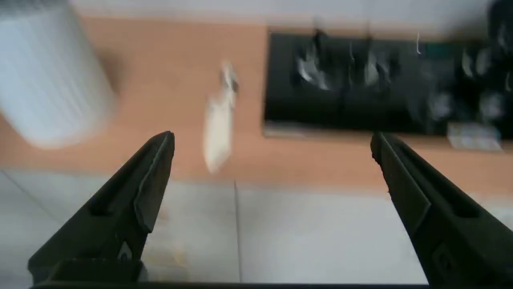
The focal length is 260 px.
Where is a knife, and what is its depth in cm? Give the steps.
Position in the image: (218, 120)
Opposite edges: (204, 115), (233, 119)
Apparent size = √((233 − 204)² + (119 − 115)²) = 29 px
Real size ≈ 5.1 cm
Distance from the camera = focal length × real size ÷ apparent size = 260 × 5.1 ÷ 29 = 45.7 cm
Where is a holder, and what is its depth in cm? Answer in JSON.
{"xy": [52, 72], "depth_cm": 34.6}
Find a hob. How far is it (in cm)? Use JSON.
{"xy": [377, 80], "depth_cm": 53.9}
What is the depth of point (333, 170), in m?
0.391
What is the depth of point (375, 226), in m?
0.441
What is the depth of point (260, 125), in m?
0.449
